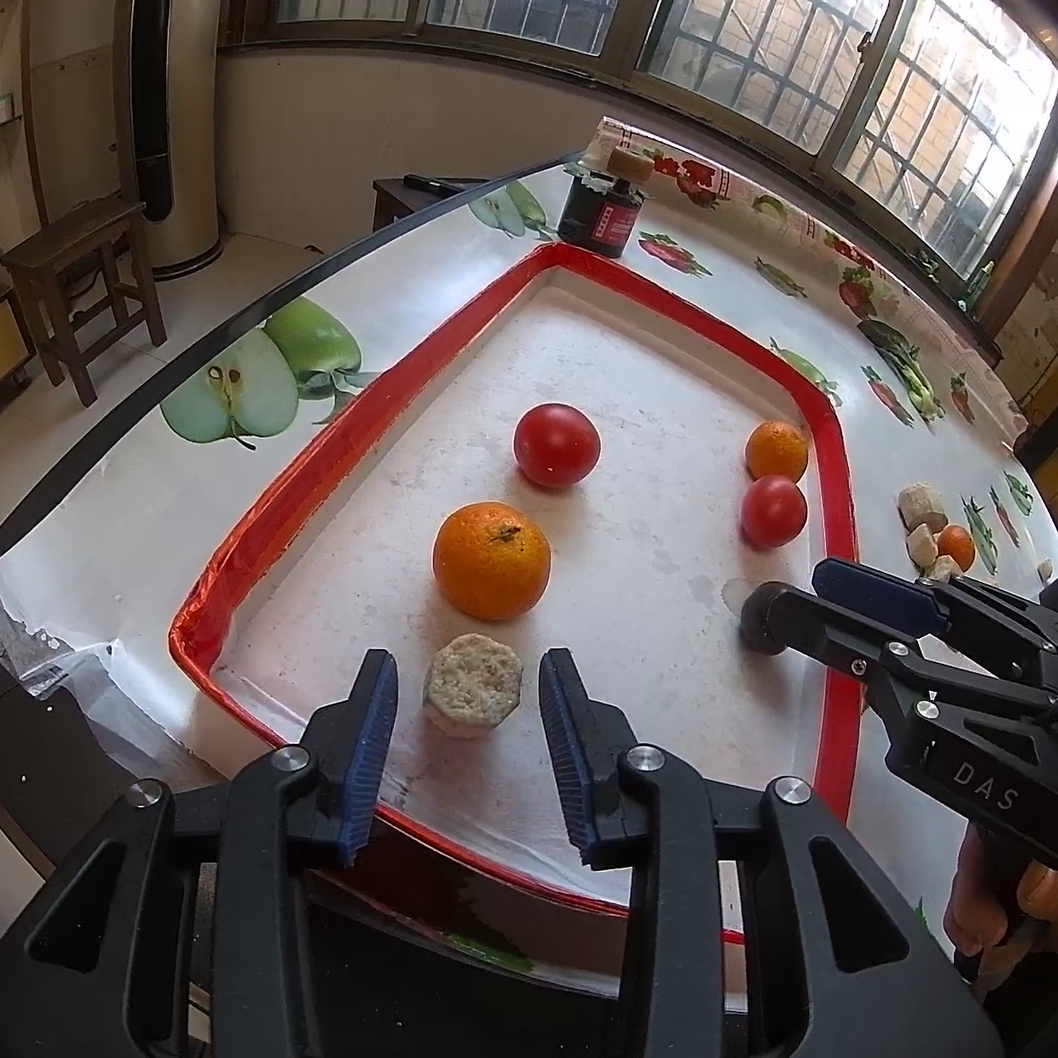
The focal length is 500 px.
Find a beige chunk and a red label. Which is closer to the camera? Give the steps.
Beige chunk: at (475, 674), depth ≈ 11.8 cm
Red label: at (615, 222), depth ≈ 31.8 cm
Compare the depths: 11.8 < 31.8
Answer: beige chunk
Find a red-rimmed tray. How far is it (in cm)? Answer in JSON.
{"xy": [525, 332], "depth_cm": 25.0}
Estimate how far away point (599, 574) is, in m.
0.175
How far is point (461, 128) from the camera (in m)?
1.118
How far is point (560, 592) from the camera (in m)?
0.168
